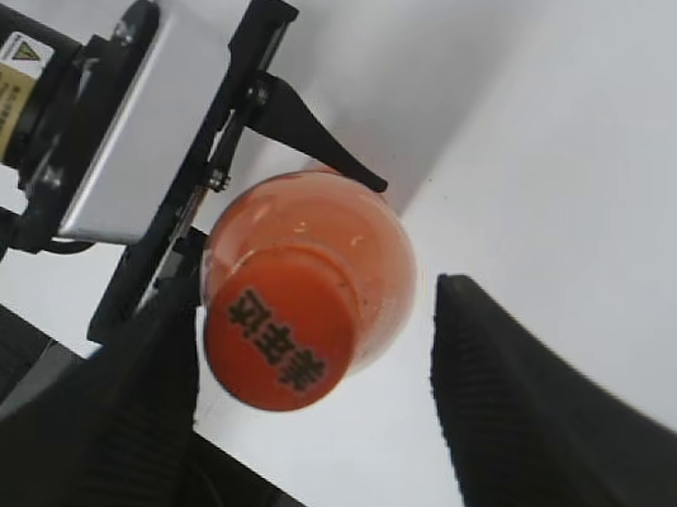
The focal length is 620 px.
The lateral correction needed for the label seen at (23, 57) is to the left.
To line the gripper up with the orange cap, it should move 0.6cm left and 0.7cm up.
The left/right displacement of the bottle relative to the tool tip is 0.1cm left.
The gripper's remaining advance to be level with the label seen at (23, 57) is 12.8cm.
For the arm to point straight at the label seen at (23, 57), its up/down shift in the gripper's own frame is 2.6cm up.
